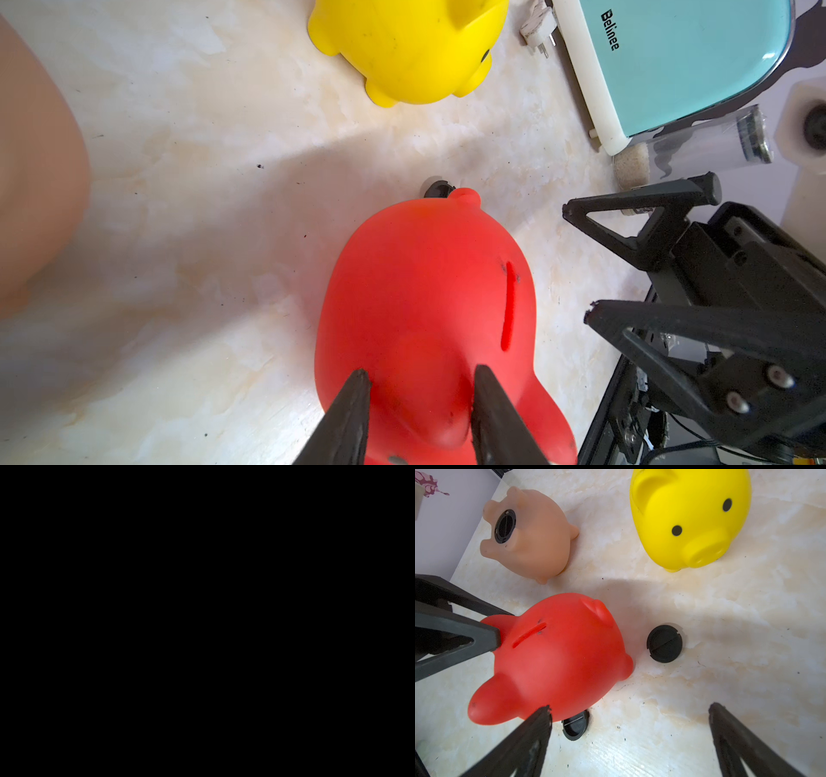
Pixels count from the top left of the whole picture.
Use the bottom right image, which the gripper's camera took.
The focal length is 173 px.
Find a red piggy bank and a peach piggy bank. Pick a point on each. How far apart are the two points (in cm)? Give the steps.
Red piggy bank: pixel (559, 656), depth ≈ 12.2 cm
Peach piggy bank: pixel (527, 533), depth ≈ 21.7 cm
Gap across the image ≈ 14.6 cm
Depth gap = 21.7 − 12.2 = 9.5 cm
Distance = √(gap across the image² + depth gap²) = √(14.6² + 9.5²) = 17.4 cm
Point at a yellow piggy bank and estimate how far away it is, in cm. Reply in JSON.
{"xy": [690, 514], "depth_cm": 12.8}
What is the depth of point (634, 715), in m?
0.18
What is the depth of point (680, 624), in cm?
18.9
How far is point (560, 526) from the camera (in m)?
0.25
